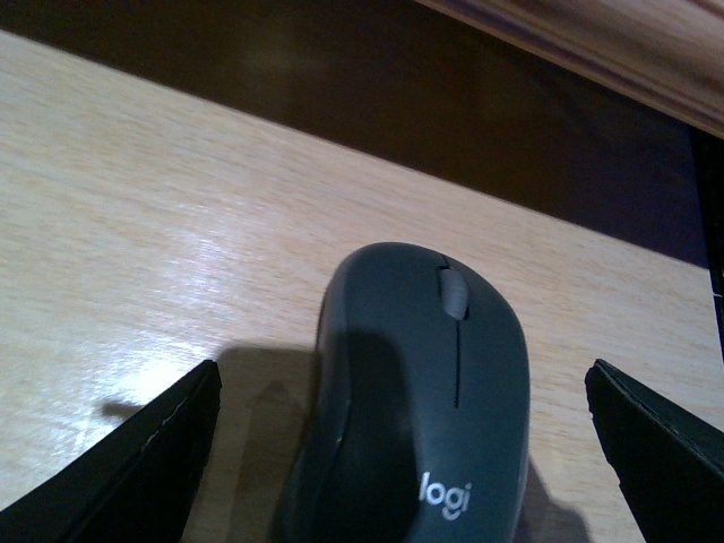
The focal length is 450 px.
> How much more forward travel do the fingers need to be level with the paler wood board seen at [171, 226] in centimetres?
4.1
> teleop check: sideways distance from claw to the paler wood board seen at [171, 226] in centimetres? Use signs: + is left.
+6.2
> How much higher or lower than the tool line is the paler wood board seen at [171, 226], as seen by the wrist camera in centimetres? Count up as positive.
+1.9
